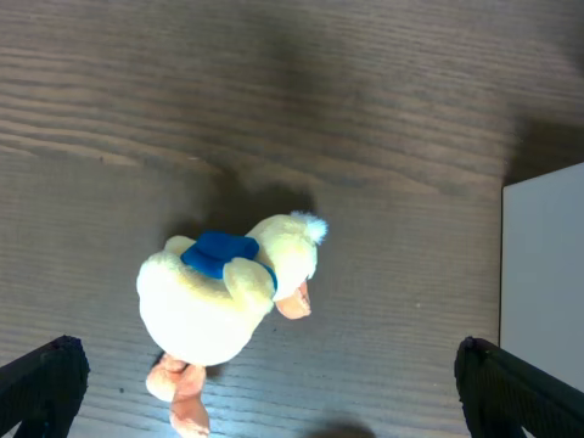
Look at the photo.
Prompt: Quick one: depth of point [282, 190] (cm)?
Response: 28.9cm

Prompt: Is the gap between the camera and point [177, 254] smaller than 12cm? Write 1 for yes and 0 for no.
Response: 0

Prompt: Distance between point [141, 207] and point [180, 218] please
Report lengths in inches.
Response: 1.1in

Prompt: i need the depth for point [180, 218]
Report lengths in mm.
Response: 278mm

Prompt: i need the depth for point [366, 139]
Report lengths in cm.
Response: 30.1cm

